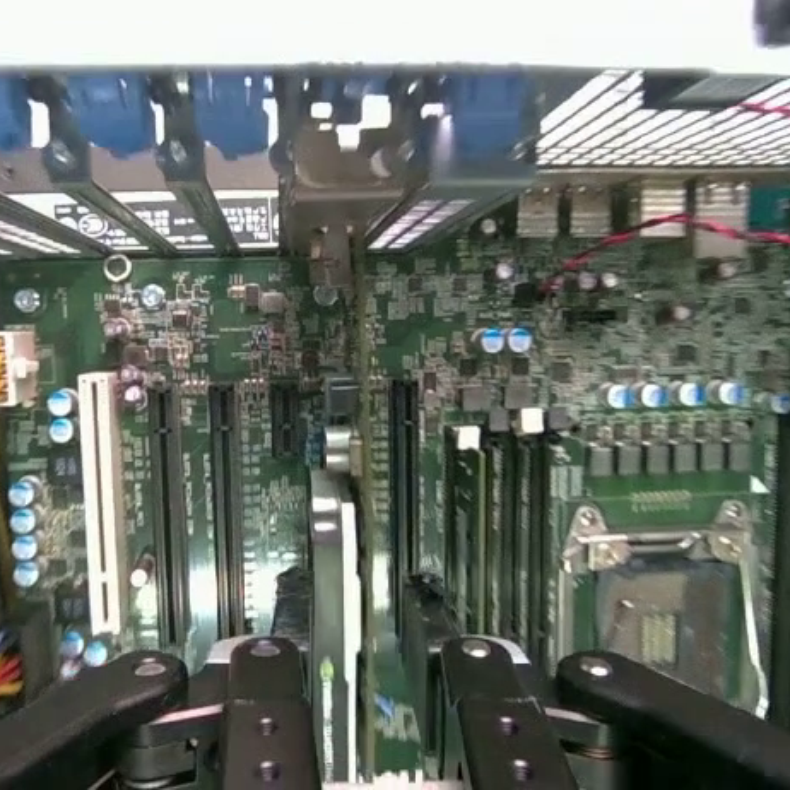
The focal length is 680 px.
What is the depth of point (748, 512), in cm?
24.6
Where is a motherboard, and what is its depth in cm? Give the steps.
Pixel: (563, 395)
Edges: (16, 543), (778, 437)
Size in the image = √((778 − 16)² + (543 − 437)²) = 769 px
True size ≈ 27.2 cm
Depth = focal length × true size ÷ size in the image = 680 × 27.2 ÷ 769 = 24.1 cm
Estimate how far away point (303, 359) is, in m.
0.231
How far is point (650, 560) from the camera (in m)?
0.244
